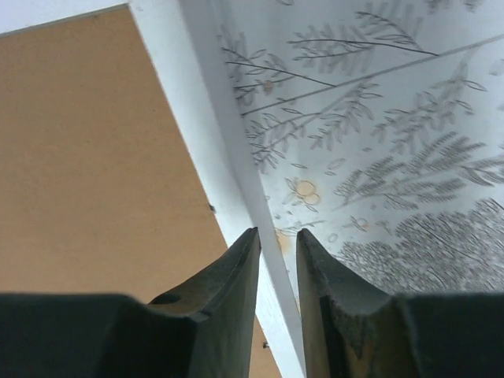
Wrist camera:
From the hand's current position, the brown backing board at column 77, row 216 is to the left.
The axial distance from the jaws to the brown backing board is 3.2 centimetres.
